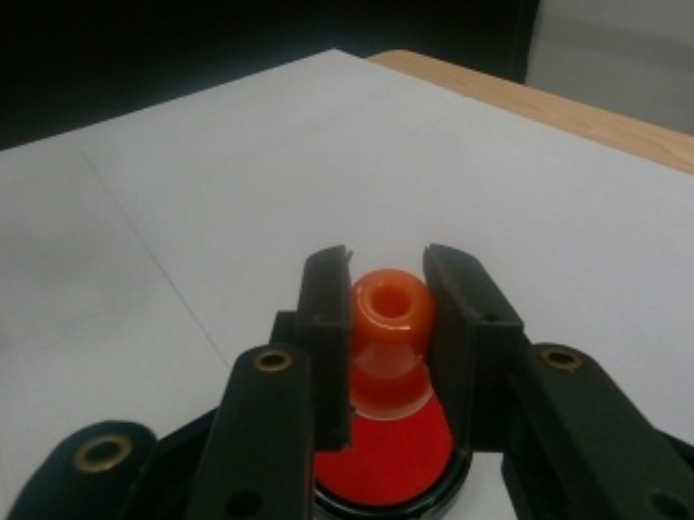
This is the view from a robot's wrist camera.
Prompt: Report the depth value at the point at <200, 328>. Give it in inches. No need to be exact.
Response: Around 9 in.

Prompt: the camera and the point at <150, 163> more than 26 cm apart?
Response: Yes

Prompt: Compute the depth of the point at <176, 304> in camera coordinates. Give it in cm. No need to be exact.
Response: Approximately 24 cm.

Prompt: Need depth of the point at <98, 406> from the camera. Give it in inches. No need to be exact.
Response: That's 8 in.

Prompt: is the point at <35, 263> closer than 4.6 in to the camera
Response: No

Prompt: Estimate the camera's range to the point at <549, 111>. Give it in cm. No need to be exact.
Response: About 42 cm.

